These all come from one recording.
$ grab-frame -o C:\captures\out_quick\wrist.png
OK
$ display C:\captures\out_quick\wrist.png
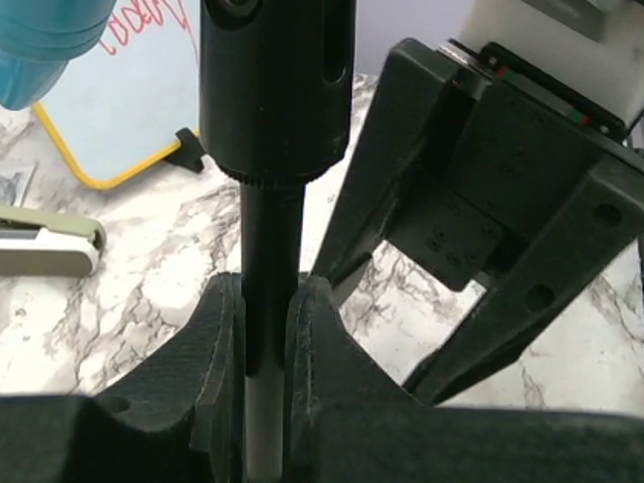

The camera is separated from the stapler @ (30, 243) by 42.2 centimeters.
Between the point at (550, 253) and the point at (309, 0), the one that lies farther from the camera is the point at (550, 253).
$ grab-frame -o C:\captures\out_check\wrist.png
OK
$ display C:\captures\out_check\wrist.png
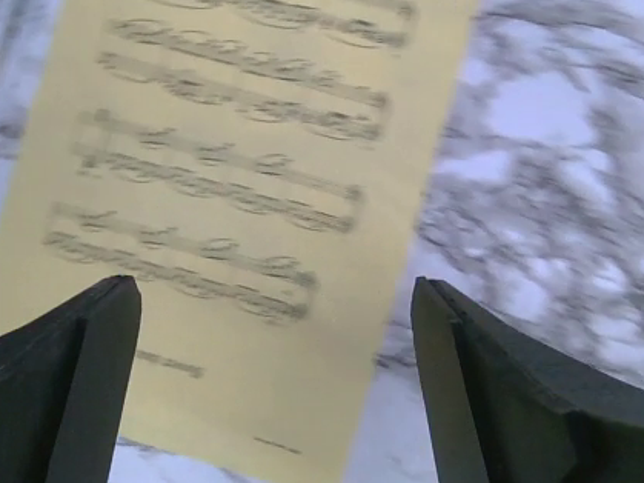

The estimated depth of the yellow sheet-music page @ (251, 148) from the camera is 31.0 centimeters.
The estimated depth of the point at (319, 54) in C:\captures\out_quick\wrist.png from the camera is 8.5 centimeters.
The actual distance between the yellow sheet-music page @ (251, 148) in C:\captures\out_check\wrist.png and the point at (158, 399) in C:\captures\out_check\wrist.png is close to 13.9 centimeters.
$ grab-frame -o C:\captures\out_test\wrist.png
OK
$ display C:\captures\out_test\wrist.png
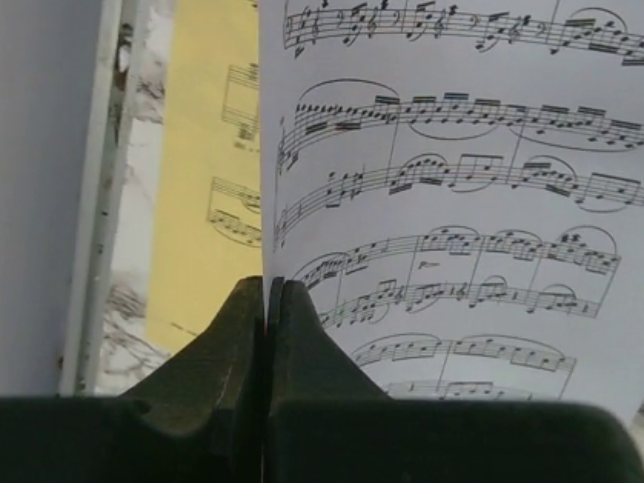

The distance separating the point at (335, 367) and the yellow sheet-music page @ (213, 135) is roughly 18.2 centimeters.
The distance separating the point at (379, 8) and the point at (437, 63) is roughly 2.5 centimeters.
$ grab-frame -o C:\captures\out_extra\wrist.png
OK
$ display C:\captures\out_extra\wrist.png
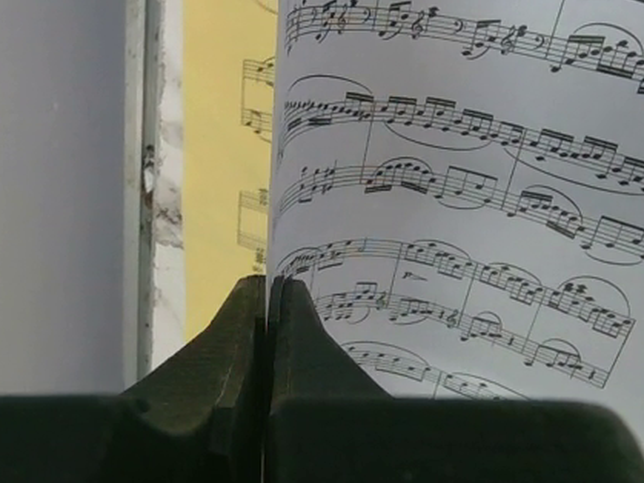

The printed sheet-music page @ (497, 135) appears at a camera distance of 17.4 centimeters.
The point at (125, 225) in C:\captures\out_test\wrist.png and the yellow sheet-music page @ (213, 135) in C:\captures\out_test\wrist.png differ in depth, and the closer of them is the yellow sheet-music page @ (213, 135) in C:\captures\out_test\wrist.png.
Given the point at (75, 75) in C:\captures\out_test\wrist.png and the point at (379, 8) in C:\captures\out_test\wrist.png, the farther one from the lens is the point at (75, 75) in C:\captures\out_test\wrist.png.
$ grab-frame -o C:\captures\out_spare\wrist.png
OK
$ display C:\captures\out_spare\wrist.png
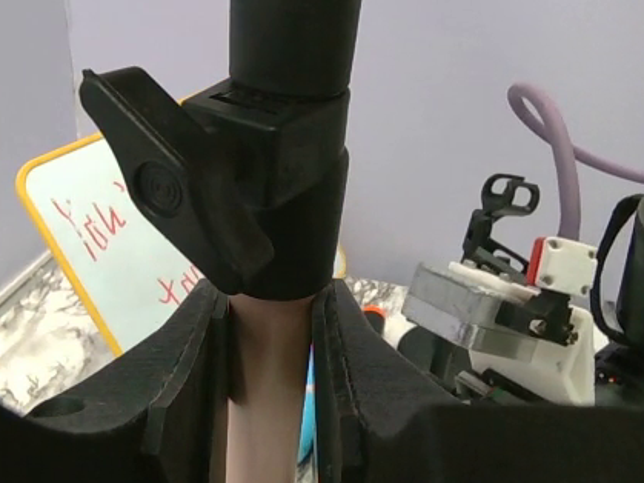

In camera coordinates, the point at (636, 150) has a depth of 68.8 centimeters.
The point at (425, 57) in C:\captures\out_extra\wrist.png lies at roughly 16.8 centimeters from the camera.
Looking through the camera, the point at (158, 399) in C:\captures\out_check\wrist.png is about 31.3 centimeters away.
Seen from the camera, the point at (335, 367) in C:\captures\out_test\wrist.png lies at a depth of 8.9 centimeters.
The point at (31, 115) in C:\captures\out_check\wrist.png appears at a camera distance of 30.7 centimeters.
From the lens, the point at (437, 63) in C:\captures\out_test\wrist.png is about 17.9 centimeters away.
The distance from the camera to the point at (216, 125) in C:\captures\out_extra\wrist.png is 22.4 centimeters.
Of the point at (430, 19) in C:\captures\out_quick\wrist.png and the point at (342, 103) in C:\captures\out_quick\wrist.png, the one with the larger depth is the point at (430, 19) in C:\captures\out_quick\wrist.png.
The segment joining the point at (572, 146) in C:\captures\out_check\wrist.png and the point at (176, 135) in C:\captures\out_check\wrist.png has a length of 20.6 centimeters.
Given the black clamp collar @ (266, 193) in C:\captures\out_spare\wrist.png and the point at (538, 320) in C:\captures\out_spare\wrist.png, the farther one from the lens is the point at (538, 320) in C:\captures\out_spare\wrist.png.
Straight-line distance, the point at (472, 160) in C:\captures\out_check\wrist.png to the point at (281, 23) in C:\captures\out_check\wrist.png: 12.2 centimeters.
